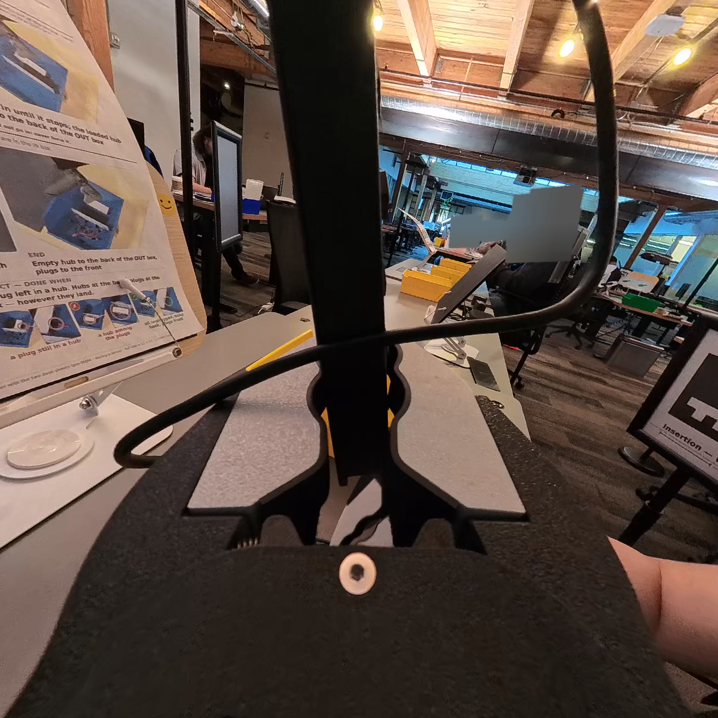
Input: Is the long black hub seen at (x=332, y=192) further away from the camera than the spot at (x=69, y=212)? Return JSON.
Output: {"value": false}
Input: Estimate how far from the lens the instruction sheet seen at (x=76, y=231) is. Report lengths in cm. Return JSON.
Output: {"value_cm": 29.3}
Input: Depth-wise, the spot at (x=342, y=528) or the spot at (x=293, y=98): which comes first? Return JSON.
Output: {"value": "spot at (x=293, y=98)"}
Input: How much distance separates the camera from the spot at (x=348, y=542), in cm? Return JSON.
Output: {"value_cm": 29.9}
